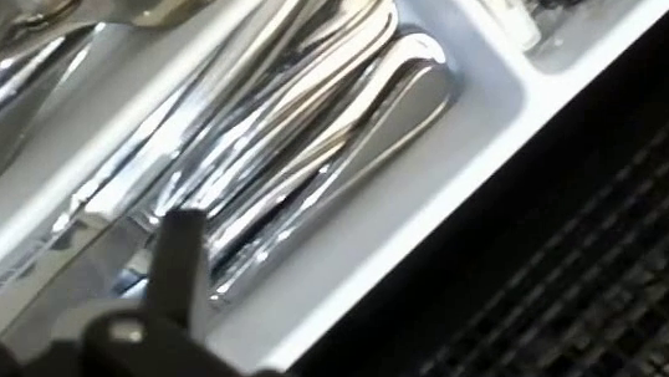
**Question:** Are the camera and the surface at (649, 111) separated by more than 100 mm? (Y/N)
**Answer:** Y

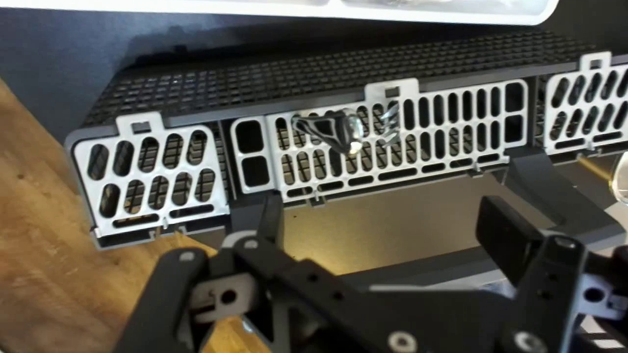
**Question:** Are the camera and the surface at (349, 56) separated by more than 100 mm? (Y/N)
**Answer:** Y

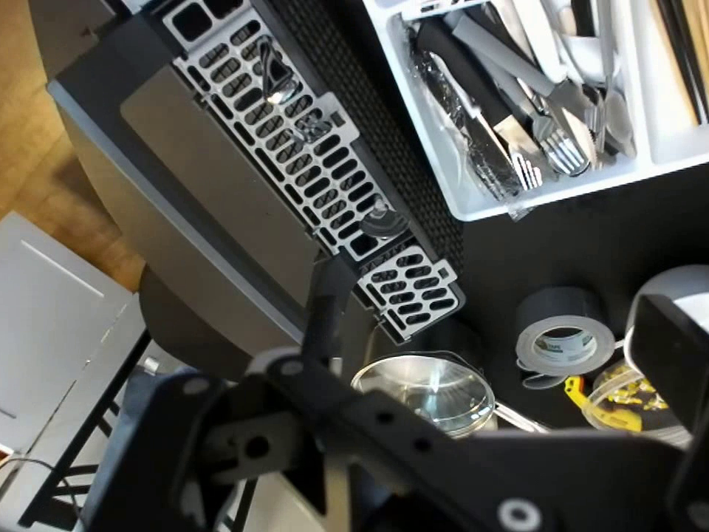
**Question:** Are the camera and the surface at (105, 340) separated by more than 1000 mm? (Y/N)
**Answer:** Y

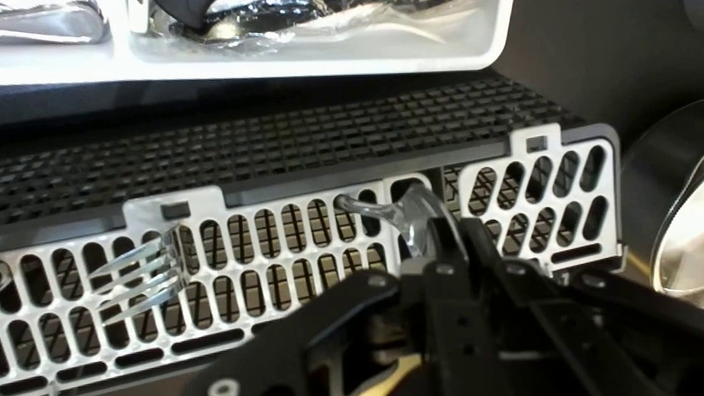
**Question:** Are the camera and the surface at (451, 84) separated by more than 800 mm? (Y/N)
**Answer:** N

